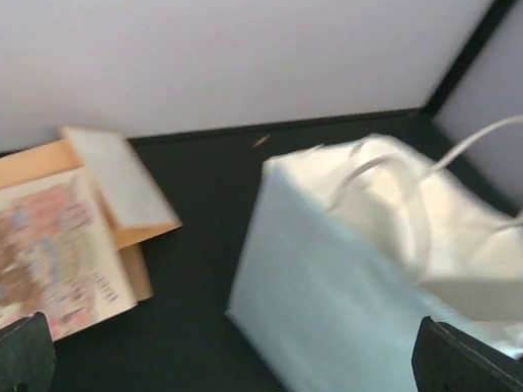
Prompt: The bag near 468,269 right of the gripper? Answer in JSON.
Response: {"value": true}

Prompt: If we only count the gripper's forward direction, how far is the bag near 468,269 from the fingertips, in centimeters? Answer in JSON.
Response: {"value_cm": 23.6}

